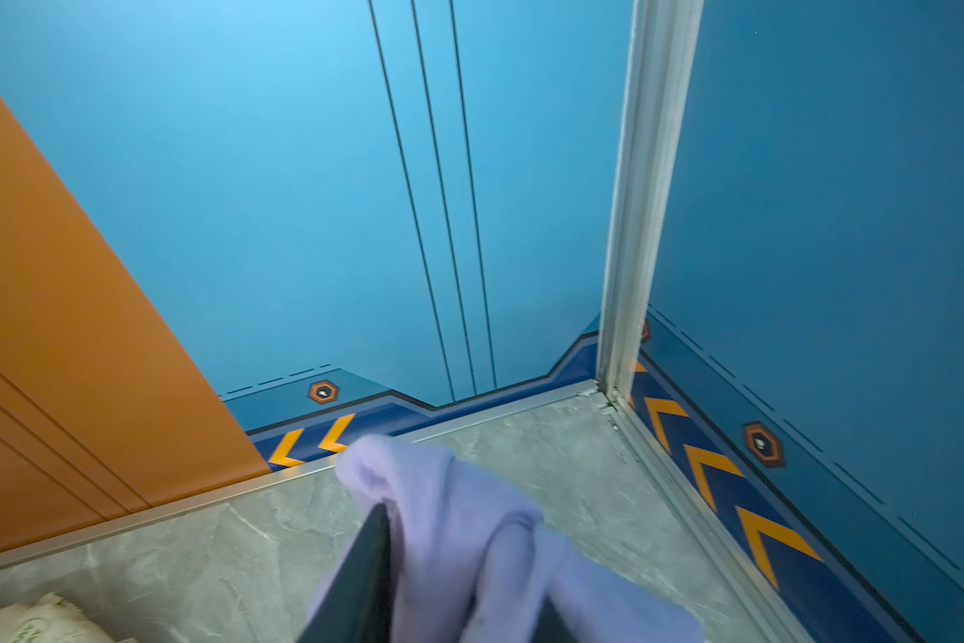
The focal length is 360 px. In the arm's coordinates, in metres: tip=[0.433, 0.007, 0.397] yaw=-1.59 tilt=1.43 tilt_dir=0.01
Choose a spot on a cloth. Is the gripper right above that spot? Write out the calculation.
Cloth: pixel (451, 531)
Going straight down, the gripper lands: below the image
Error right in the image ≈ 0.006 m
Error up in the image ≈ -0.008 m (as if seen from straight overhead; perspective puts the point's pixel above the landing spot)
Image right, in the arm's axes = (cos(yaw), sin(yaw)) = (cos(-1.59), sin(-1.59)) = (-0.019, -1.000)
Image up, in the arm's axes = (-sin(yaw), cos(yaw)) = (1.000, -0.019)
Move = error right * image right + error up * image up = 0.006 * (-0.019, -1.000) + (-0.008) * (1.000, -0.019) = (-0.008, -0.006) m
New position = tip + move = (0.433, 0.007) + (-0.008, -0.006) = (0.425, 0.001) m
Distance to move = sqrt((-0.008)^2 + (-0.006)^2) = 0.010 m
Lined up (within 0.02 m)? 0.010 < 0.02, so yes
